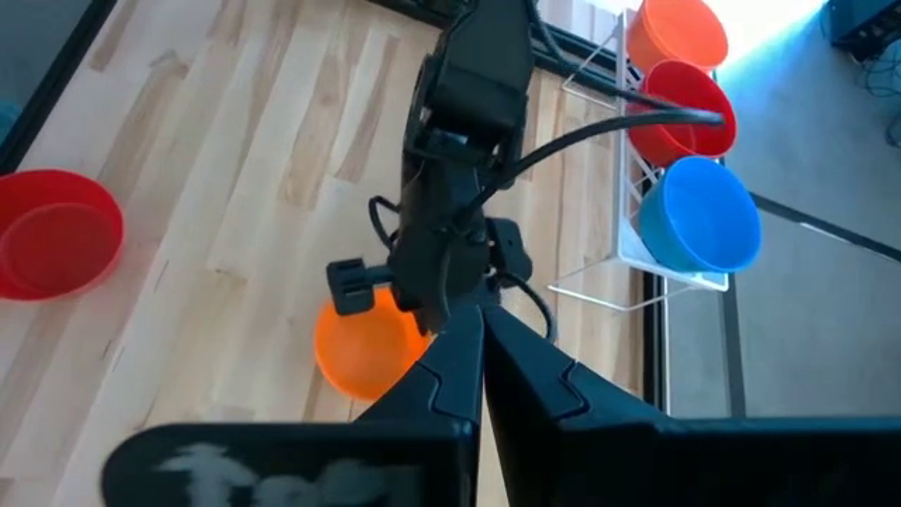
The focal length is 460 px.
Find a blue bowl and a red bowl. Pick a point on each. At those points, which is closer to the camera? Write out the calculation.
Blue bowl: pixel (698, 218), depth ≈ 48.8 cm
Red bowl: pixel (61, 211), depth ≈ 43.2 cm
Compare the depths: 43.2 < 48.8
Answer: red bowl
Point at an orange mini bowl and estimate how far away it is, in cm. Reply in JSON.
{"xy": [370, 342], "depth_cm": 47.0}
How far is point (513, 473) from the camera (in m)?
0.082
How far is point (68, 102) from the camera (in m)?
0.469
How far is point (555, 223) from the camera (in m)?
0.624
